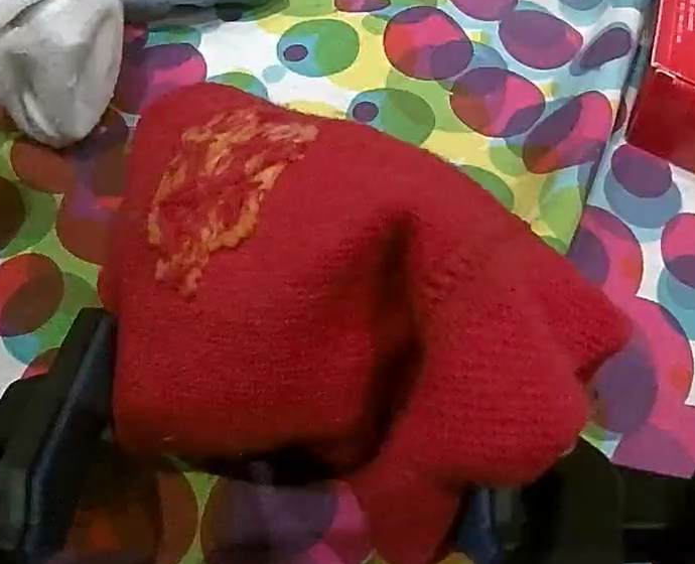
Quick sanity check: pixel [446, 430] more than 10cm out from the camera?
No.
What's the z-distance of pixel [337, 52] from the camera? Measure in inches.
Estimated at 6.9in.
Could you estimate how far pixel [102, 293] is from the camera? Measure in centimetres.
It's roughly 12.7cm from the lens.
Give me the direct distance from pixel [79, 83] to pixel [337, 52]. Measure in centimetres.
approx 7.7cm
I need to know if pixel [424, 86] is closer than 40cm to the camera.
Yes.
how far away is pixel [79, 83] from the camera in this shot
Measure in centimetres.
Around 13.8cm.
